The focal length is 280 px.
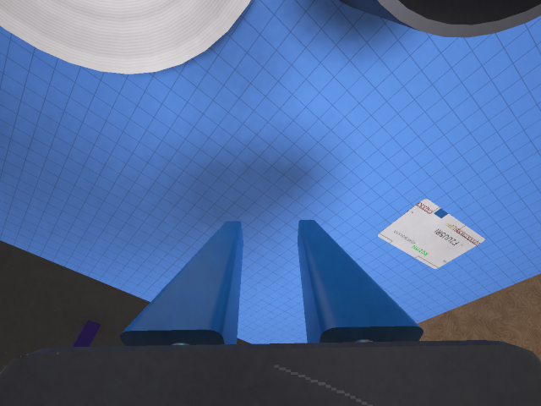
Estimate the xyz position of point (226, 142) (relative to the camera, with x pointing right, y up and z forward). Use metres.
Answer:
(-0.032, 0.044, 0.203)

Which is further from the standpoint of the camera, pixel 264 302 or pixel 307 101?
pixel 264 302

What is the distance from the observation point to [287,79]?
0.174 metres

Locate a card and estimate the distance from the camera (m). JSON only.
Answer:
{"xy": [430, 234], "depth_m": 0.253}

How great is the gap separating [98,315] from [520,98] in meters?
2.041

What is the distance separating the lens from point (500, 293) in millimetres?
488

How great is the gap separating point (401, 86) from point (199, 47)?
124 millimetres

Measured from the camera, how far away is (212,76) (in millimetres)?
174

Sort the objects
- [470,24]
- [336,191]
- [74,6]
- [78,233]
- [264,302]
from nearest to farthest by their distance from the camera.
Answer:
[470,24], [74,6], [336,191], [78,233], [264,302]

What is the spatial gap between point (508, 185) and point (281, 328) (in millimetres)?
295

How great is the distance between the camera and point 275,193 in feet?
0.755

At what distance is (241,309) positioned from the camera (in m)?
0.345

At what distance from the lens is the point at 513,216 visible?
23.8 cm

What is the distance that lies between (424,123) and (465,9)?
0.106m

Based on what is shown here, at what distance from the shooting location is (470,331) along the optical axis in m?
0.493

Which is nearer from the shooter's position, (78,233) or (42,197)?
(42,197)

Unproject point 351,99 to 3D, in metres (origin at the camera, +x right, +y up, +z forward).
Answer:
(0.053, 0.068, 0.181)

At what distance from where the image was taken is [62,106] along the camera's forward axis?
189 millimetres
